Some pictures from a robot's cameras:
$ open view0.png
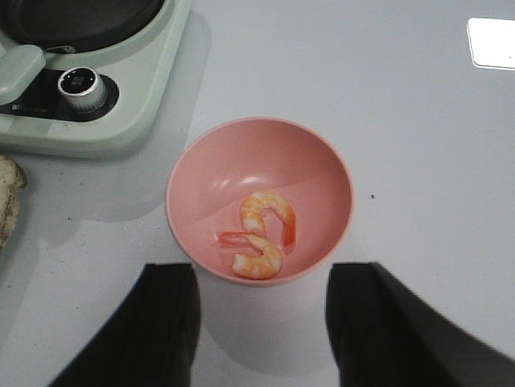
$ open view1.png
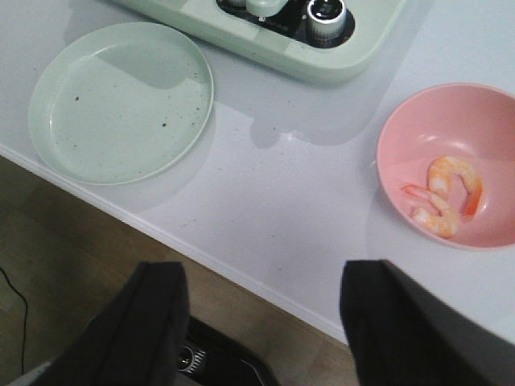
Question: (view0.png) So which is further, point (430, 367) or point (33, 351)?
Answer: point (33, 351)

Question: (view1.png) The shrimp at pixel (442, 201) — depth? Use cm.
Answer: 33.2

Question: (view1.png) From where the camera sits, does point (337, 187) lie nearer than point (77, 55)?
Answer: Yes.

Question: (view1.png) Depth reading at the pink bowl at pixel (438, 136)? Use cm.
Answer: 34.6

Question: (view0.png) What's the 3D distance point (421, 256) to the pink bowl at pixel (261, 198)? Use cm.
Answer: 13.5

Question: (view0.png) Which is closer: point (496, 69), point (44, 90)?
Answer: point (44, 90)

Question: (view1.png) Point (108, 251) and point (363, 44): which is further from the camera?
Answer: point (108, 251)

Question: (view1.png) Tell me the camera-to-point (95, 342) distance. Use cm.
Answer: 7.9

